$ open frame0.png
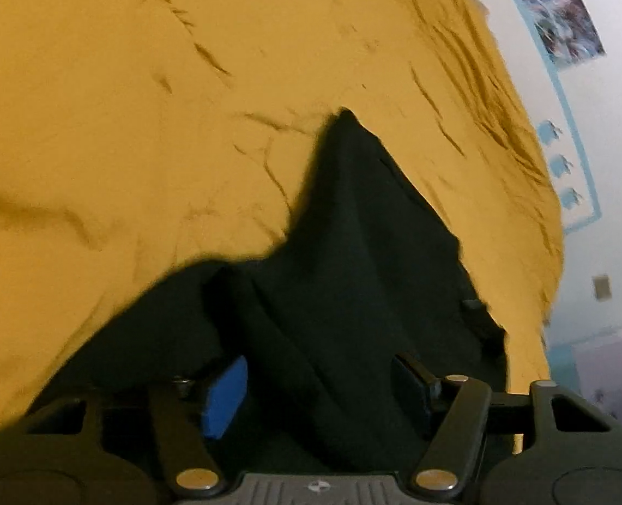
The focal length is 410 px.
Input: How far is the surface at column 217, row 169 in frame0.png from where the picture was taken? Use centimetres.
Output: 17.8
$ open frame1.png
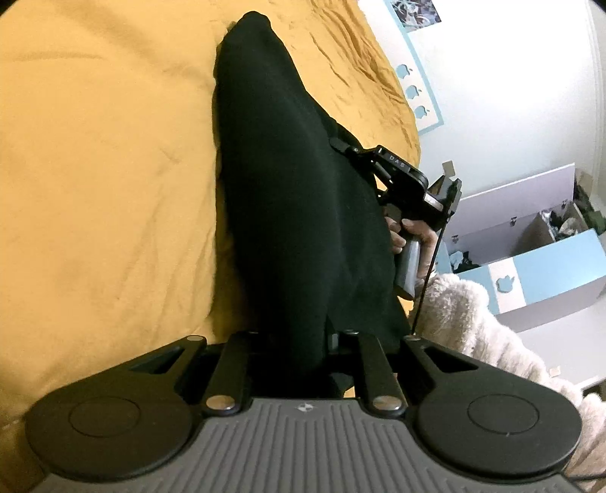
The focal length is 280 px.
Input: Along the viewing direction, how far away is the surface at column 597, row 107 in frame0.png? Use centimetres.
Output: 148.4
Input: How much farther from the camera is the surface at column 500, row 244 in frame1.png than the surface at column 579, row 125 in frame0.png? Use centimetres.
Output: 58.6
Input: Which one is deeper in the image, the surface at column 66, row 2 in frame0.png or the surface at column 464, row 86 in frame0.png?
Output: surface at column 464, row 86 in frame0.png
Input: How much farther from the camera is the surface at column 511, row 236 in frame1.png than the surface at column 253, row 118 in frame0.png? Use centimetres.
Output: 183.3
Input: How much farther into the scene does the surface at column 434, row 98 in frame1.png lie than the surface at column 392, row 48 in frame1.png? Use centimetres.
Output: 23.6
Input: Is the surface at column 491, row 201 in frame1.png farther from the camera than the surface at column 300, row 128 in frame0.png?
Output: Yes.
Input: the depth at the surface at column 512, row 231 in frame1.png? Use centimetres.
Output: 201.6
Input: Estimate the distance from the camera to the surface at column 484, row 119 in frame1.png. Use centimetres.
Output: 176.9
